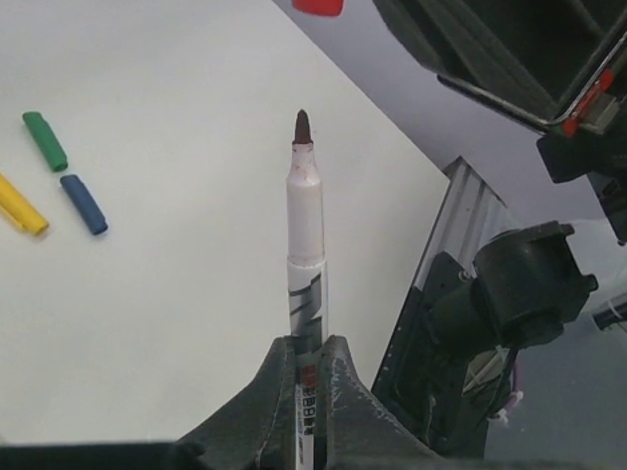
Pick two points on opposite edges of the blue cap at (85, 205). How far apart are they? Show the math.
True size ~ 4.3 cm
Edges: (67, 175), (102, 232)
Size in pixels = sqrt((102 - 67)**2 + (232 - 175)**2) = 67 px
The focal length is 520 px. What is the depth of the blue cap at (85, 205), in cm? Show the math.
Distance from the camera = focal length * true size / size in pixels = 520 * 4.3 / 67 = 33.4 cm
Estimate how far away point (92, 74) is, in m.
0.395
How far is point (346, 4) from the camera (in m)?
0.622
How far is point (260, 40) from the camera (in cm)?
55.7
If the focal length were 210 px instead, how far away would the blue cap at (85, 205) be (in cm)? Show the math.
Distance from the camera = focal length * true size / size in pixels = 210 * 4.3 / 67 = 13.5 cm
